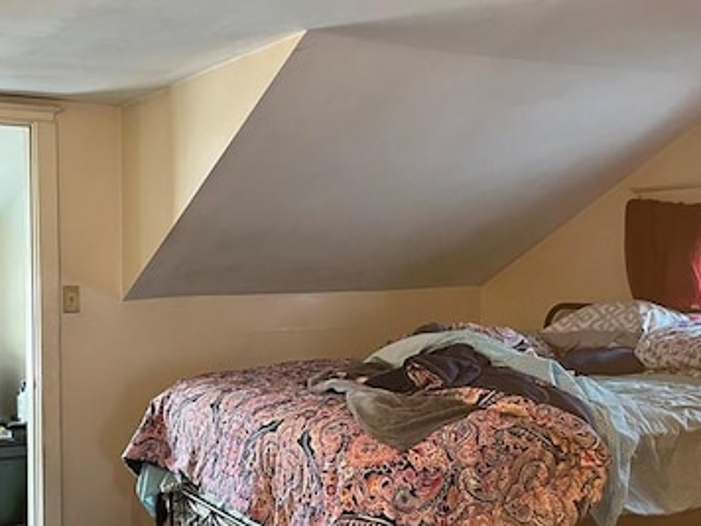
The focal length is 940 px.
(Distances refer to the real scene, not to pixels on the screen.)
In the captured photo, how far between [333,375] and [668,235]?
201 cm

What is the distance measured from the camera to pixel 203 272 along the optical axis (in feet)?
13.9

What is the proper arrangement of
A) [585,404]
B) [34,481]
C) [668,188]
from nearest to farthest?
[585,404] < [34,481] < [668,188]

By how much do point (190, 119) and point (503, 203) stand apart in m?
1.69

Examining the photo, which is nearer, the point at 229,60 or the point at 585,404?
the point at 585,404

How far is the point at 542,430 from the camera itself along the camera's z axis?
8.59 feet

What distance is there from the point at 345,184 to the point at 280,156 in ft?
1.42

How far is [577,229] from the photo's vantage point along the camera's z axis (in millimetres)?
5109

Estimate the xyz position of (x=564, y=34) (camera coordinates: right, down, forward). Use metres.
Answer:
(0.69, -0.74, 3.27)

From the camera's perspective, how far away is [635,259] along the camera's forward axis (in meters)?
4.70

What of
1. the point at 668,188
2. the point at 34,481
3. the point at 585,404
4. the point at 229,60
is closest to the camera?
the point at 585,404

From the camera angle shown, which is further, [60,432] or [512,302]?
[512,302]

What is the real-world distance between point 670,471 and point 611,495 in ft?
1.24

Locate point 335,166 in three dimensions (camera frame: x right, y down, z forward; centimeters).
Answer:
(-6, -38, 385)

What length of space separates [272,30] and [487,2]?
0.65m

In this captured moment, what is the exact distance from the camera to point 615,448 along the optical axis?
8.99 feet

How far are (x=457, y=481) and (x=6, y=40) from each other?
194cm

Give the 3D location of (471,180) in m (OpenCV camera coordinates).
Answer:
(0.53, -0.36, 4.36)

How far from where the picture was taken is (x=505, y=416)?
8.57ft

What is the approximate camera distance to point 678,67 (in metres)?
3.92

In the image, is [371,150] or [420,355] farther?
[371,150]

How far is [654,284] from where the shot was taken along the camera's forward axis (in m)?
4.63

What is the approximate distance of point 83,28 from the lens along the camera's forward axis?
286cm
